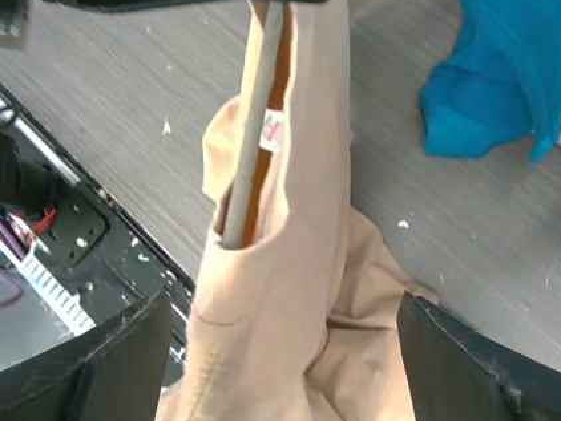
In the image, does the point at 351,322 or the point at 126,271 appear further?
the point at 126,271

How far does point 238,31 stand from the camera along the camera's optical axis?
0.590m

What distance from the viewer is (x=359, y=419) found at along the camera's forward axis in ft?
1.491

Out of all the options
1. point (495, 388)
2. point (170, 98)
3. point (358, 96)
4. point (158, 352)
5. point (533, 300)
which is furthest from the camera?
point (170, 98)

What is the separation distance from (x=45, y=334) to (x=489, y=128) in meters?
0.515

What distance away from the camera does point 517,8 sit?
290mm

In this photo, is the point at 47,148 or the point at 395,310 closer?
the point at 395,310

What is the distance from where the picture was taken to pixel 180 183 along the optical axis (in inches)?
22.80

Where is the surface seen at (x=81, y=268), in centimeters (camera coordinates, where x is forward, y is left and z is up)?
(58.8, 22.4, -6.6)

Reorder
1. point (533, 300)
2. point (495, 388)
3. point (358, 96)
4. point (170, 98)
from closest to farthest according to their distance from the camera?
point (495, 388), point (533, 300), point (358, 96), point (170, 98)

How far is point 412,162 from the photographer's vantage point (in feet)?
1.722

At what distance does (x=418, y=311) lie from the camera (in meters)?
0.129

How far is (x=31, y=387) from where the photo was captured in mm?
80

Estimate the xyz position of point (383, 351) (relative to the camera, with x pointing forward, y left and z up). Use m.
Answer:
(0.480, -0.096, -0.132)

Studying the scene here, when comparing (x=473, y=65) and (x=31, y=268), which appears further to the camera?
(x=31, y=268)

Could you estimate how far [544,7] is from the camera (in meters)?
0.261

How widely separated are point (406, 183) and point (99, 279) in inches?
13.74

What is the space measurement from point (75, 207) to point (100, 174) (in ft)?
0.155

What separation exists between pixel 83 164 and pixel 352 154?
12.24 inches

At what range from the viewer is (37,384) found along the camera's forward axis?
0.082m

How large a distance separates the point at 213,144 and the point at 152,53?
154 mm

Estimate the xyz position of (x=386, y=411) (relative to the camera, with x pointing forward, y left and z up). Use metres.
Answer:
(0.475, -0.099, -0.188)

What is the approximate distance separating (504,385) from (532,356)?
45.5 centimetres
